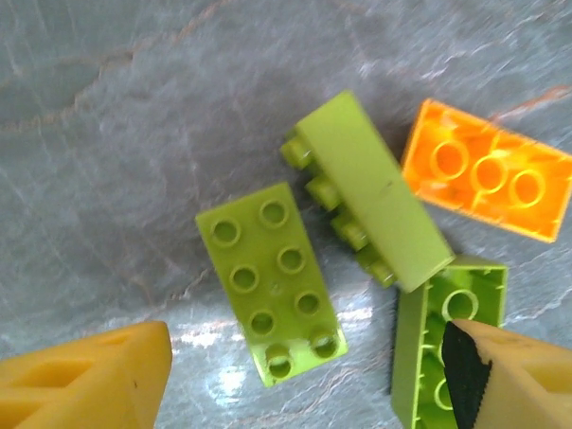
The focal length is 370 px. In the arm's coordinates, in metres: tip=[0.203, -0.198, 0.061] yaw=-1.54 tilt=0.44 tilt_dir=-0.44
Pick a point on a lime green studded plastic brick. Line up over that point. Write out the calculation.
Lime green studded plastic brick: pixel (271, 282)
Where the gripper would land: (285, 303)
Gap right in the image ≈ -0.004 m
Gap up in the image ≈ 0.007 m
Image right, in the arm's axes = (cos(yaw), sin(yaw)) = (cos(-1.54), sin(-1.54)) = (0.031, -1.000)
Image up, in the arm's axes = (-sin(yaw), cos(yaw)) = (1.000, 0.031)
Move = gap right · image right + gap up · image up = -0.004 · (0.031, -1.000) + 0.007 · (1.000, 0.031) = (0.007, 0.004) m
New position = tip + move = (0.203, -0.198) + (0.007, 0.004) = (0.210, -0.194) m
Distance to move = √(0.007² + 0.004²) = 0.008 m
Lined up before moving (within 0.02 m)? 0.008 < 0.02, so yes
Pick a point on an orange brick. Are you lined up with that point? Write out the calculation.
Orange brick: pixel (490, 183)
Where the gripper would land: (285, 303)
Gap right in the image ≈ 0.073 m
Gap up in the image ≈ 0.038 m
Image right, in the arm's axes = (cos(yaw), sin(yaw)) = (cos(-1.54), sin(-1.54)) = (0.031, -1.000)
Image up, in the arm's axes = (-sin(yaw), cos(yaw)) = (1.000, 0.031)
Move = gap right · image right + gap up · image up = 0.073 · (0.031, -1.000) + 0.038 · (1.000, 0.031) = (0.040, -0.072) m
New position = tip + move = (0.203, -0.198) + (0.040, -0.072) = (0.243, -0.270) m
Distance to move = √(0.040² + (-0.072)²) = 0.082 m
Lined up (within 0.02 m)? 0.082 ≥ 0.02, so no
